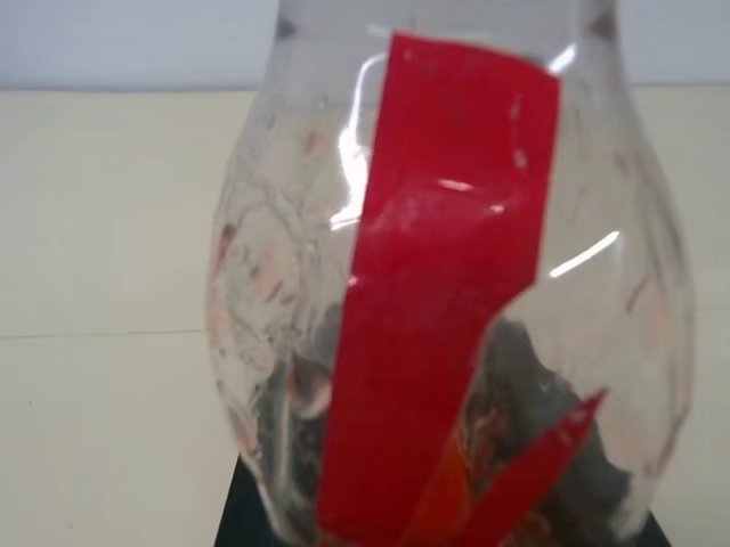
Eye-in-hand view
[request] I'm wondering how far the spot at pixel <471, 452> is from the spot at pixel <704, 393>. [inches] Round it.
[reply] About 6 in
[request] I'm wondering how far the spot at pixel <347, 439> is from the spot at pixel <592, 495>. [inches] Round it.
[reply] About 3 in
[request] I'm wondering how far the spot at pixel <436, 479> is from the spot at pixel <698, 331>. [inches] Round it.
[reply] About 7 in
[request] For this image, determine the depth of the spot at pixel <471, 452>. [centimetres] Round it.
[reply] About 8 cm
